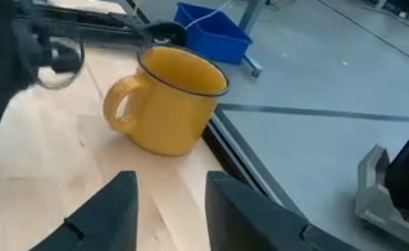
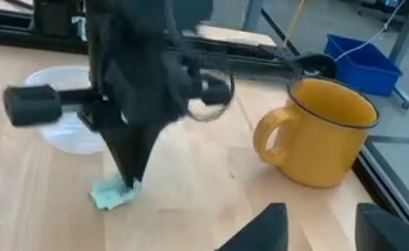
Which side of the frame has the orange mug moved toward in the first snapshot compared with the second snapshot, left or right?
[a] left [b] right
[a] left
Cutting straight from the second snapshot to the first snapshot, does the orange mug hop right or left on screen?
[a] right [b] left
[b] left
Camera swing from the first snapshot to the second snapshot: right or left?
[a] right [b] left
[b] left
